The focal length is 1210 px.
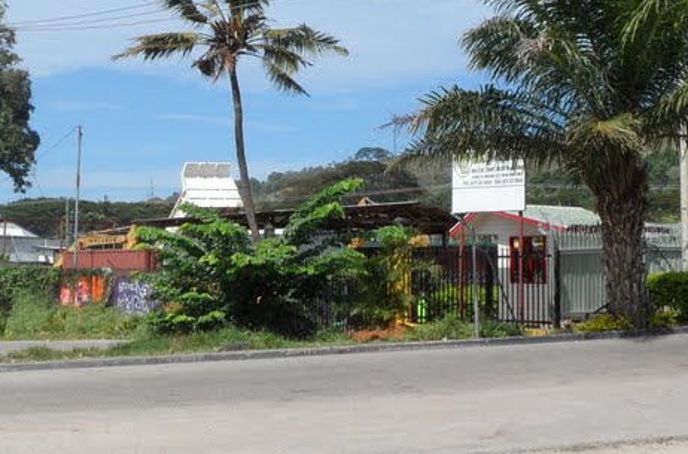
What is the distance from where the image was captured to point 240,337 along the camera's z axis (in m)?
21.9

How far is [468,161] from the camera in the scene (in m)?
22.5

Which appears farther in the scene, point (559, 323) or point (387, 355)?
point (559, 323)

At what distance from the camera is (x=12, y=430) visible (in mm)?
13283

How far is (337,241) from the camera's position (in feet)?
76.7

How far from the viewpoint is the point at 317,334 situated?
2304 centimetres

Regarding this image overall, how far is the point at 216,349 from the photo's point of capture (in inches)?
829

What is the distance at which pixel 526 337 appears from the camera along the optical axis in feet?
72.6

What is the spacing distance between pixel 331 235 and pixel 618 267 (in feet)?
18.3

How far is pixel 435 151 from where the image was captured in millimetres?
22609

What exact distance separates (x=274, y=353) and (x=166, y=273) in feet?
12.0

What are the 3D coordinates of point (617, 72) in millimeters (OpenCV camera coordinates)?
(5064, -2867, 21981)

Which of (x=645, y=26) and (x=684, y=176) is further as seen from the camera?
(x=684, y=176)

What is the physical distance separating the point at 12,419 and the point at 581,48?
12459 mm

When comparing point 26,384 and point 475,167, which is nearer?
point 26,384

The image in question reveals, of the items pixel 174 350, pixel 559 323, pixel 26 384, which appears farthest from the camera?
pixel 559 323

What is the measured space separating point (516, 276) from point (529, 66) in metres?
4.87

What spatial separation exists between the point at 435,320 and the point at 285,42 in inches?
271

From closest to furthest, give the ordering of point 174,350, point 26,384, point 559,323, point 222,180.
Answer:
point 26,384 < point 174,350 < point 559,323 < point 222,180

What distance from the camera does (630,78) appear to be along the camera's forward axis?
2191 centimetres

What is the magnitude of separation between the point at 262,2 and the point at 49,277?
508 inches

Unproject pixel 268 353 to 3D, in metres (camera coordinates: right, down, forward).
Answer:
(-1.24, 2.11, 20.50)

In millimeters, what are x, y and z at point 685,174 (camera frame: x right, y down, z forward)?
(8439, -1279, 29287)
